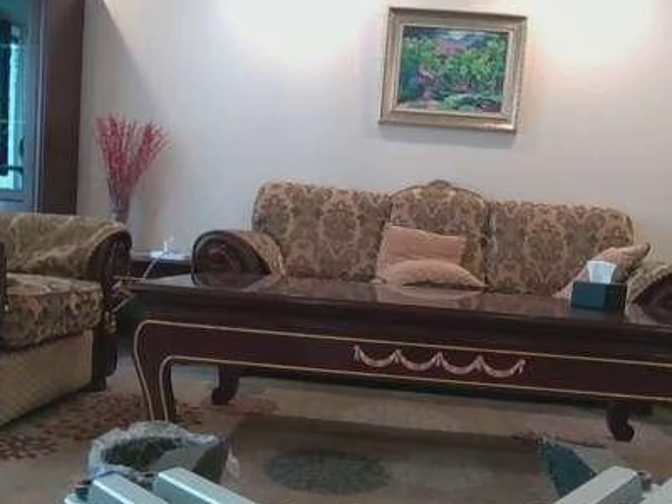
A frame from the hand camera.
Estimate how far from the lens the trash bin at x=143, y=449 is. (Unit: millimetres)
1252 millimetres from the camera.
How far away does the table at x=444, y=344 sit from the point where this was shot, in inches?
Roughly 68.4 inches from the viewpoint.
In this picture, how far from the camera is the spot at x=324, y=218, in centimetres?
About 361.8 centimetres.
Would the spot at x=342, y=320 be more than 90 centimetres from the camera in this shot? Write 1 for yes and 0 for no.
1
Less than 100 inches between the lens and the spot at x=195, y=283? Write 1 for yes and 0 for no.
1
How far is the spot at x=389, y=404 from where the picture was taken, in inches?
About 107.0 inches from the camera.
